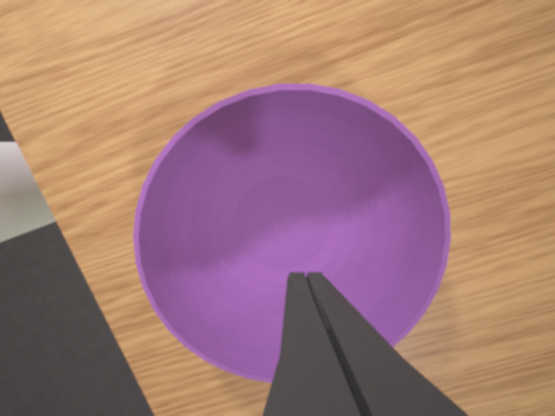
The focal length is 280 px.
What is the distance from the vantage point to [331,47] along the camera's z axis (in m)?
0.191

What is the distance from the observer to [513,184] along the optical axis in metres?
0.220

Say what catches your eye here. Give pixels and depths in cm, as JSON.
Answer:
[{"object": "bowl", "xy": [285, 214], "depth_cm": 20.9}]

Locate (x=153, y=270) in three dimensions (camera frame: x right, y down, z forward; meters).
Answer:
(-0.075, 0.037, 0.164)

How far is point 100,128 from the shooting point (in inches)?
7.49

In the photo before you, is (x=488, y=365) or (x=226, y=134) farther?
(x=488, y=365)

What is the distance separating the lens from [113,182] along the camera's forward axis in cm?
19.9

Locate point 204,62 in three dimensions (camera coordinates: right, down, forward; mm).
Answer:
(-50, -97, 186)

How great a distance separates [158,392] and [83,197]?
0.587 ft

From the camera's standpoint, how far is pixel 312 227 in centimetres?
21.2

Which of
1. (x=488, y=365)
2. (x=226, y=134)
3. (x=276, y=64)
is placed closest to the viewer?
(x=226, y=134)

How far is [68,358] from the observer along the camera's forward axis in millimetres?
1096

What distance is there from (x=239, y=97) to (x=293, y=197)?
0.285 ft

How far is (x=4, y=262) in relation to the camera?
991 millimetres

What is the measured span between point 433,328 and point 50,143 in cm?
32.5

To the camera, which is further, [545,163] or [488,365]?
[488,365]

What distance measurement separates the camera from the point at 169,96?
0.621ft

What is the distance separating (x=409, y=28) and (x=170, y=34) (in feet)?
0.509
